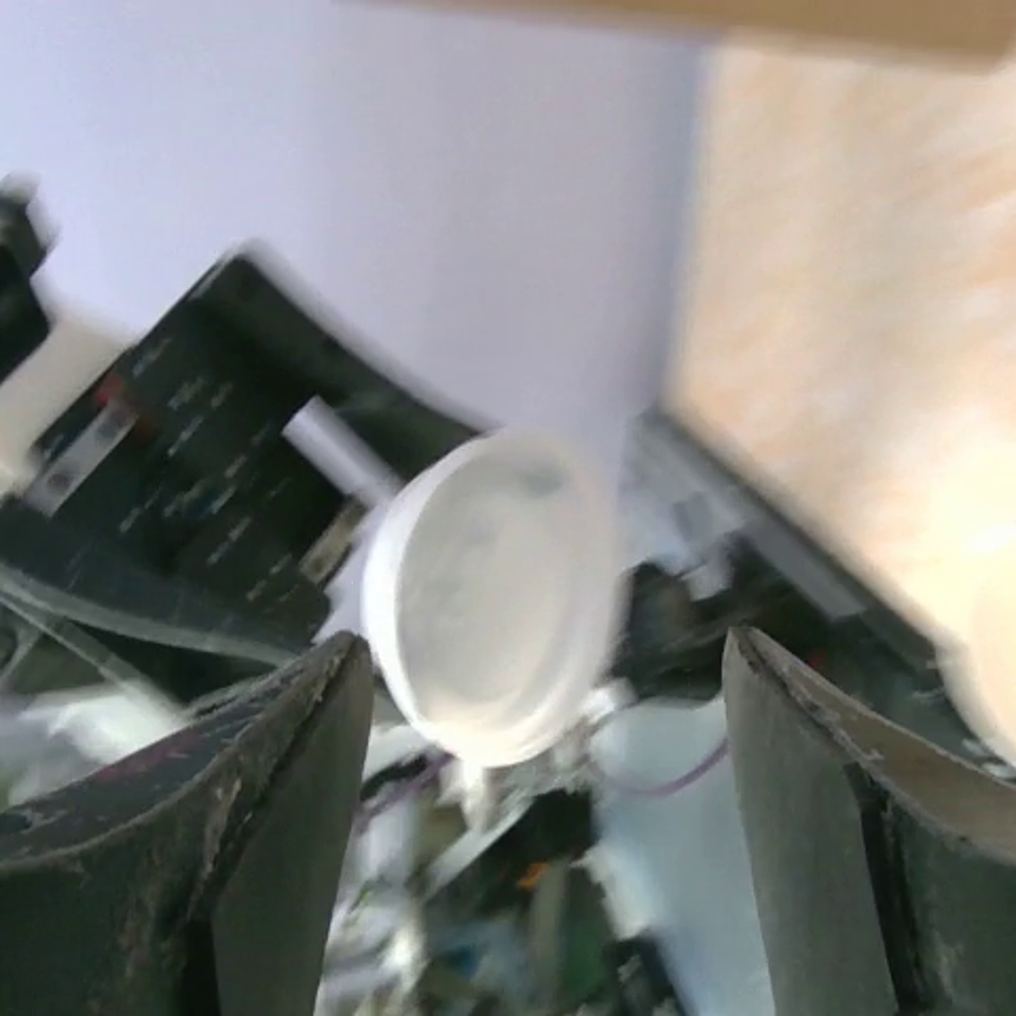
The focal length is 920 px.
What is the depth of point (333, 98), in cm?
70.0
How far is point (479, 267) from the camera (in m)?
0.796
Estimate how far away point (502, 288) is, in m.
0.812
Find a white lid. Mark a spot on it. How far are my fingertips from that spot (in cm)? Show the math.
Where the fingertips would meet: at (547, 641), depth ≈ 14.9 cm
White lid: at (494, 559), depth ≈ 25.6 cm
Forward = object depth - fingertip depth = 25.6 - 14.9 = 10.7 cm
Right of the fingertips ≈ -1.8 cm
Down from the fingertips ≈ -0.8 cm
Distance = √(forward² + right² + down²) = √(10.7² + (-1.8)² + (-0.8)²) = 10.9 cm
